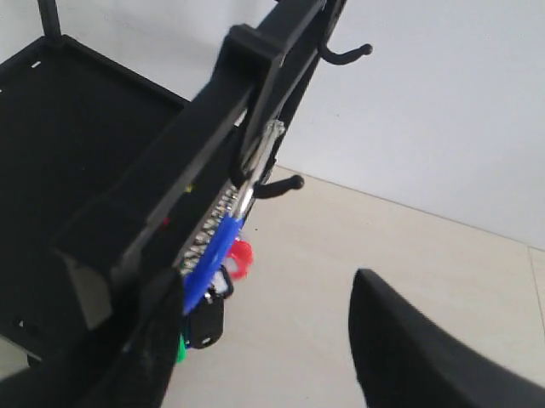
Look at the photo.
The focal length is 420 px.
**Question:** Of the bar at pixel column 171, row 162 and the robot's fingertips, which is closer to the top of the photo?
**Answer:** the bar at pixel column 171, row 162

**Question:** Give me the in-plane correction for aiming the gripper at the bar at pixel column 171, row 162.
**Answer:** 21mm to the left, then 45mm up

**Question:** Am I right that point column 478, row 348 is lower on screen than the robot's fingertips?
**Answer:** yes

